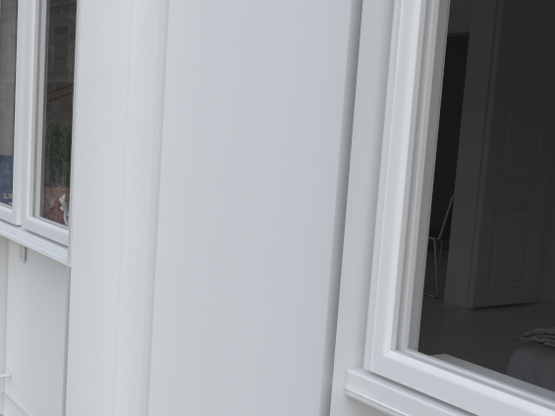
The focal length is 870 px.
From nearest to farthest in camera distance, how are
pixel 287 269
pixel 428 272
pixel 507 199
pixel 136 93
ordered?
pixel 287 269 < pixel 136 93 < pixel 507 199 < pixel 428 272

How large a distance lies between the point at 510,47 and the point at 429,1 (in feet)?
16.2

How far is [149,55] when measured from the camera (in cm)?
229

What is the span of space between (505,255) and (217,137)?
4.61 m

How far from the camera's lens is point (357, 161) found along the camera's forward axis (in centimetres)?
139

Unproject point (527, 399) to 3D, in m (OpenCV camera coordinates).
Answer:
(0.33, 0.26, 1.16)

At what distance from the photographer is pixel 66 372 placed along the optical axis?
7.91 feet

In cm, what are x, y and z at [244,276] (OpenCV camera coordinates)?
(-8, 15, 196)

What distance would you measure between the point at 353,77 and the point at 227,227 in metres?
0.71

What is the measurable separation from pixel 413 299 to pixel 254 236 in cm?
52

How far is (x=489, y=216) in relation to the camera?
613 centimetres

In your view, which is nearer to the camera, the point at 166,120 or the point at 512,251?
the point at 166,120

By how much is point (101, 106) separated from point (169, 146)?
0.25 metres

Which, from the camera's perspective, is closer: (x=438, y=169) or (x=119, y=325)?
(x=119, y=325)

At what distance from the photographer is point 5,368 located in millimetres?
3379

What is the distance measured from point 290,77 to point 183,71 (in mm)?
461

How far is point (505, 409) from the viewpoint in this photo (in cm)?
118

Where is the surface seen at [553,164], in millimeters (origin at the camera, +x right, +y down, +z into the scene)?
(2044, -321, 6560)

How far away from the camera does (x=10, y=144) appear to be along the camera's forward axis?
295 centimetres

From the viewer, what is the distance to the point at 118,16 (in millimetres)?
2351

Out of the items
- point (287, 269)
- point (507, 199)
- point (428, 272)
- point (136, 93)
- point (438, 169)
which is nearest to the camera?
point (287, 269)

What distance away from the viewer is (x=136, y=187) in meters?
2.35
